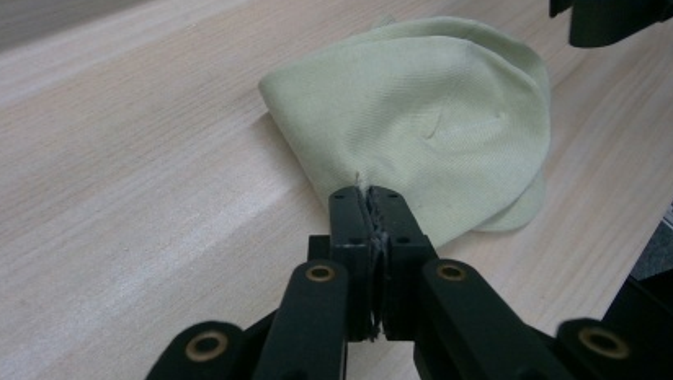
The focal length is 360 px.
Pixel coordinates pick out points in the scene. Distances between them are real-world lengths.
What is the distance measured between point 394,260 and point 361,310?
0.042 ft

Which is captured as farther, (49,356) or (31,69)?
(31,69)

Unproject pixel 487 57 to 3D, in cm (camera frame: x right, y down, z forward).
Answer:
(5.3, -4.7, 12.5)

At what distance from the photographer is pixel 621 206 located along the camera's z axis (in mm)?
158

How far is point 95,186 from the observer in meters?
0.11

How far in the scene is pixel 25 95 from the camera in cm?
11.9

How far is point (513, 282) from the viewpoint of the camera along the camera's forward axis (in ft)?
0.43

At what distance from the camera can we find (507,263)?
13.4 cm

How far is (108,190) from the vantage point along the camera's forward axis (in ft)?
0.37

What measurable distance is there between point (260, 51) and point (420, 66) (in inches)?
2.75

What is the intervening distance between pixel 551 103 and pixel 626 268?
0.08m

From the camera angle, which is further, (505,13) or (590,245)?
(505,13)

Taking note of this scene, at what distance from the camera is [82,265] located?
0.340 feet

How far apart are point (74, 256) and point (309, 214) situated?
0.07 meters

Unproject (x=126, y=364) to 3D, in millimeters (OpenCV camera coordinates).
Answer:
(-58, 48, 97)

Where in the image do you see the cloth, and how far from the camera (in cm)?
(430, 118), 11.8 cm

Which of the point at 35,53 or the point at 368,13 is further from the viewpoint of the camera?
the point at 368,13

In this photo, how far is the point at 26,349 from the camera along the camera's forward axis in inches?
3.67
